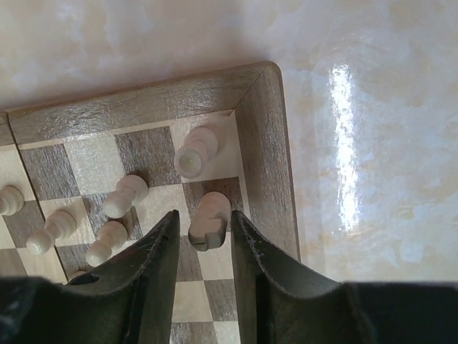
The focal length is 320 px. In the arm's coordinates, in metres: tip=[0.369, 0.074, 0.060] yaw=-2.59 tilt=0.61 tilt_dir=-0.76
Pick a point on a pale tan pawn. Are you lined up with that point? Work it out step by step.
Pale tan pawn: pixel (7, 201)
Where the gripper would land if lowered straight down: (205, 218)
Error right in the picture ≈ -0.113 m
Error up in the picture ≈ -0.003 m
Picture right, in the arm's axes = (cos(yaw), sin(yaw)) = (cos(-2.59), sin(-2.59)) = (-0.852, -0.524)
Picture up, in the arm's axes = (-sin(yaw), cos(yaw)) = (0.524, -0.852)
Move = error right * picture right + error up * picture up = -0.113 * (-0.852, -0.524) + (-0.003) * (0.524, -0.852) = (0.095, 0.062) m
Goal = tip + move = (0.369, 0.074) + (0.095, 0.062) = (0.464, 0.136) m
Length of the move = sqrt(0.095^2 + 0.062^2) = 0.113 m
Lined up (within 0.02 m)? 0.113 >= 0.02, so no
